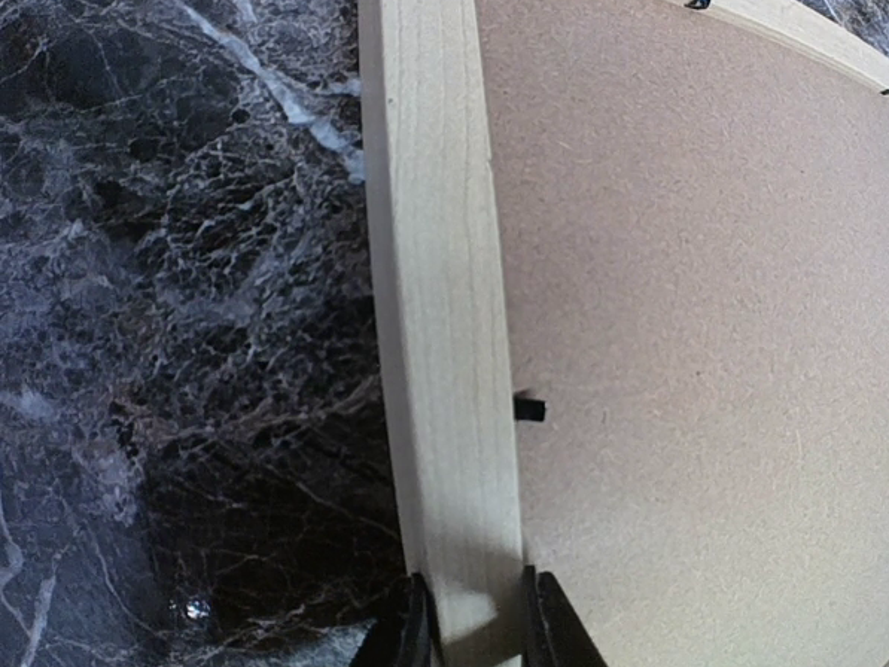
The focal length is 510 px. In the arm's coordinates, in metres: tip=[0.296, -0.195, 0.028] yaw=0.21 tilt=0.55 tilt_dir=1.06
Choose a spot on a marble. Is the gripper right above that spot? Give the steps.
Marble: pixel (200, 515)
Going straight down, the gripper lands at: (475, 595)
Gap right in the image ≈ -0.054 m
Gap up in the image ≈ 0.016 m
Image right, in the arm's axes = (cos(yaw), sin(yaw)) = (cos(0.21), sin(0.21)) = (0.978, 0.208)
Image up, in the arm's axes = (-sin(yaw), cos(yaw)) = (-0.208, 0.978)
Move = gap right · image right + gap up · image up = -0.054 · (0.978, 0.208) + 0.016 · (-0.208, 0.978) = (-0.056, 0.004) m
Goal = tip + move = (0.296, -0.195) + (-0.056, 0.004) = (0.240, -0.191) m
Distance to move = √((-0.056)² + 0.004²) = 0.056 m
Lined up (within 0.02 m)? 0.056 ≥ 0.02, so no
